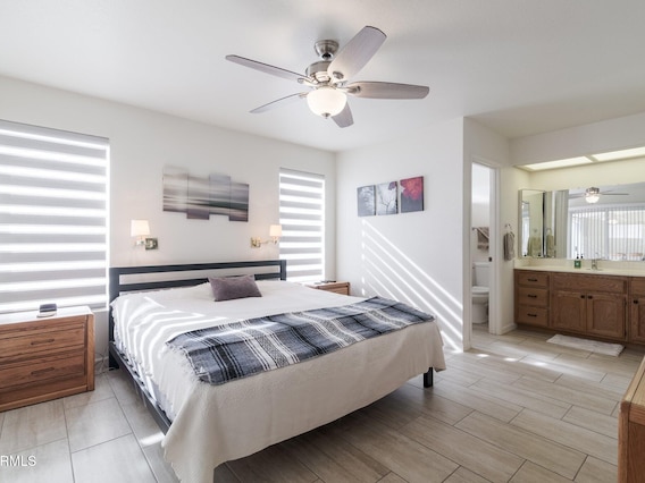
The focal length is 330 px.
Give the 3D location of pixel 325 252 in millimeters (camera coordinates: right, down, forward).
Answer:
(45, 174, 5298)

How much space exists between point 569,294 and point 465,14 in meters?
3.80

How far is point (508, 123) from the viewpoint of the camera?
398 centimetres

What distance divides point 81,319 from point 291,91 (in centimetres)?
271

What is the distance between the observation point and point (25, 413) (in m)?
2.40

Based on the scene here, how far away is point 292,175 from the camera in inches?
192

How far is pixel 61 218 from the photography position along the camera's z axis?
10.1 feet

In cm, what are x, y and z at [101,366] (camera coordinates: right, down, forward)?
(-216, 123, 319)

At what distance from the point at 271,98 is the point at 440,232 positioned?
2457 mm

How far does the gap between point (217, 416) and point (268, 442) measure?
352mm

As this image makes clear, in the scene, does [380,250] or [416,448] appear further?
[380,250]

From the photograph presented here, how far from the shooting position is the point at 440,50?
2.44 m

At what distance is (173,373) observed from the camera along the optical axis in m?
1.71

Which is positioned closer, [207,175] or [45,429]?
[45,429]

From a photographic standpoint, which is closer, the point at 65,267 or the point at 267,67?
the point at 267,67

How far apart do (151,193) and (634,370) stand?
524 centimetres

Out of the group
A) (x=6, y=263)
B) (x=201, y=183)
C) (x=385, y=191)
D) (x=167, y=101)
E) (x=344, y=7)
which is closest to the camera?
(x=344, y=7)

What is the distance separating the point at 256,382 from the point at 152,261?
2518 millimetres

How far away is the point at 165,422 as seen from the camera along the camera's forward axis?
182cm

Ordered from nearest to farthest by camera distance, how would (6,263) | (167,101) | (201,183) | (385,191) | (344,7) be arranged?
1. (344,7)
2. (6,263)
3. (167,101)
4. (201,183)
5. (385,191)

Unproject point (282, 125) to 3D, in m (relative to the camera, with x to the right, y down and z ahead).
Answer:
(-0.49, -1.42, 4.02)

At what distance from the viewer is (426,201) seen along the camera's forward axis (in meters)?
4.16

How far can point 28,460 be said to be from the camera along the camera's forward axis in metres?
1.88
